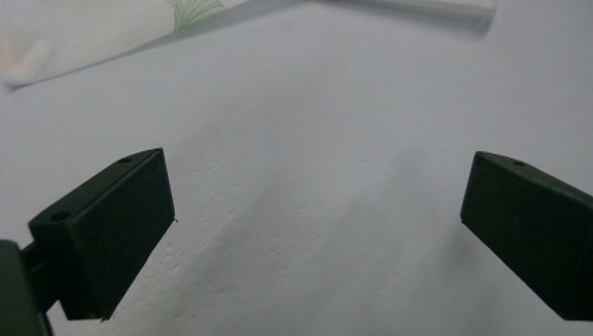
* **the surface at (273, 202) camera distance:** 13.1 cm
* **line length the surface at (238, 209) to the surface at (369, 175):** 5.9 cm
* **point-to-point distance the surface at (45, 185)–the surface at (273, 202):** 11.1 cm
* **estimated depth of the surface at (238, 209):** 13.1 cm
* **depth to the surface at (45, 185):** 14.4 cm
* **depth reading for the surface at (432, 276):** 11.3 cm
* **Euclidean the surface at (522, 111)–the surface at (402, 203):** 7.3 cm
